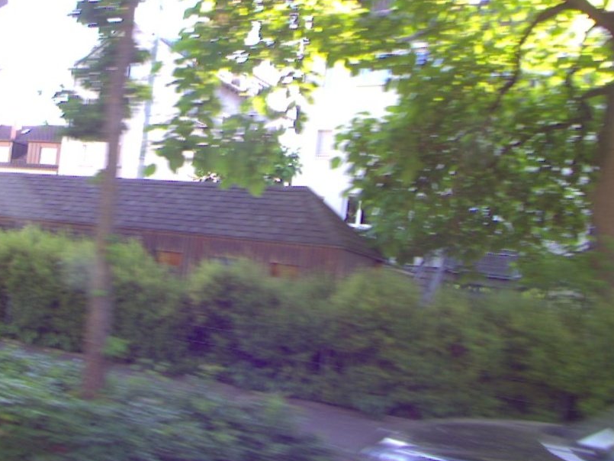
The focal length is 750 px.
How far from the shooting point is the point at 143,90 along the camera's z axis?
5.88m

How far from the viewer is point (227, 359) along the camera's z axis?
31.4 feet

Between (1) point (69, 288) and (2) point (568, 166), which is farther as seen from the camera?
(2) point (568, 166)

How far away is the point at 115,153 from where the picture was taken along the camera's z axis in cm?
556

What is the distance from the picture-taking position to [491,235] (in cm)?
1514

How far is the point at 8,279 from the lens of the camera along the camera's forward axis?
421 inches

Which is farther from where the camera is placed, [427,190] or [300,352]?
[427,190]

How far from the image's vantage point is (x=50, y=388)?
5.67 m

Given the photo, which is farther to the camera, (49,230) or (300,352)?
(49,230)

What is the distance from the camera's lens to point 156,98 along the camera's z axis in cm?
601

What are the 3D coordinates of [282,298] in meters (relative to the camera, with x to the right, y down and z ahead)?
(-0.32, 0.81, 9.47)

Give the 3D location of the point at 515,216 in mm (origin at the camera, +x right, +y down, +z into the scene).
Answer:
(3746, -220, 14818)

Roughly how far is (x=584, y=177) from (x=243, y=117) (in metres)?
6.71

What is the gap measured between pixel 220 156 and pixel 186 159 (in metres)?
0.52

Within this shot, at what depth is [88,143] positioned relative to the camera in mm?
5663

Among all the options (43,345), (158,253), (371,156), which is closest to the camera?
(43,345)

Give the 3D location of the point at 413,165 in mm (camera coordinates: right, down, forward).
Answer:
(1512, -915, 11672)

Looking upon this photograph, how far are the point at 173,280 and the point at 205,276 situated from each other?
670 millimetres

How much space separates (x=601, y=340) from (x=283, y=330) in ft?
10.8

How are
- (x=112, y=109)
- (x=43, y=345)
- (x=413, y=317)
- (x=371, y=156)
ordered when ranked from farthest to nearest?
(x=371, y=156)
(x=43, y=345)
(x=413, y=317)
(x=112, y=109)

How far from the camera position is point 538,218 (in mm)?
14697

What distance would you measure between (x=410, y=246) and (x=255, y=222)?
3.61 m

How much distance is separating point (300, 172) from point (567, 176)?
1454 cm
